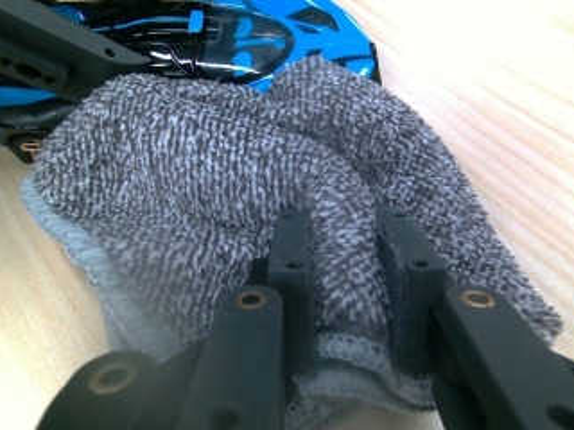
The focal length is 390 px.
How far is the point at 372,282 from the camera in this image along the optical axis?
2.86 inches

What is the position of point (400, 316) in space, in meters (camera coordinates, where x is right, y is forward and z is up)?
(0.020, 0.069, -0.018)

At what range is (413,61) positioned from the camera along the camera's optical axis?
158 mm

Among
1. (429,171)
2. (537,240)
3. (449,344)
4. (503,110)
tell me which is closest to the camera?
(449,344)

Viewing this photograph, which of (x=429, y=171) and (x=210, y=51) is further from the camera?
(x=210, y=51)

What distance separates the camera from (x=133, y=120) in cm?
9.0

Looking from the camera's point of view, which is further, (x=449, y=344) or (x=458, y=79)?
(x=458, y=79)

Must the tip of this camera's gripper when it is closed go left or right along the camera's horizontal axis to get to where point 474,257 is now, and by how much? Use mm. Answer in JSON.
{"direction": "right", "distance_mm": 26}

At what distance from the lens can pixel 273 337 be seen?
56 mm

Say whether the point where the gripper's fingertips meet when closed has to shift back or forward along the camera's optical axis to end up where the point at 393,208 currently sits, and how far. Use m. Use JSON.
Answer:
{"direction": "back", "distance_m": 0.026}

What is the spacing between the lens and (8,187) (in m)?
0.15

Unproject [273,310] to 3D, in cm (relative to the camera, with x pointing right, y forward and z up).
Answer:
(-0.2, 6.1, -1.5)

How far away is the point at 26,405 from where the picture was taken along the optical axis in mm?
117

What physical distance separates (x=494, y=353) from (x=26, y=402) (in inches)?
5.04

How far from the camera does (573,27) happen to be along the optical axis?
0.514ft

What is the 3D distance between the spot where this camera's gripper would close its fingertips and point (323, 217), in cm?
3.2

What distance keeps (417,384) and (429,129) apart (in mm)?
61

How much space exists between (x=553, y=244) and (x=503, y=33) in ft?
0.32

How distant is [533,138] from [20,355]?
0.18m

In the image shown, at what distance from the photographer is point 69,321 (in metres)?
0.13

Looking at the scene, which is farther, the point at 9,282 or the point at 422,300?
the point at 9,282

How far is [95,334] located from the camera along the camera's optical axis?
12.4 cm

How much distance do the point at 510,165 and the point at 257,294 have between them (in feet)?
0.36

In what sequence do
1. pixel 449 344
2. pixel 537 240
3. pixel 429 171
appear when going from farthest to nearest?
1. pixel 537 240
2. pixel 429 171
3. pixel 449 344

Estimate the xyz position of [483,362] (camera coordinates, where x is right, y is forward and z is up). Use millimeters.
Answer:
(27, 51, -20)

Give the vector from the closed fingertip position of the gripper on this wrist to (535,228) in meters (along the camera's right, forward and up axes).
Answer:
(0.065, 0.009, 0.002)

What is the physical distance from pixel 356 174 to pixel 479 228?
0.03m
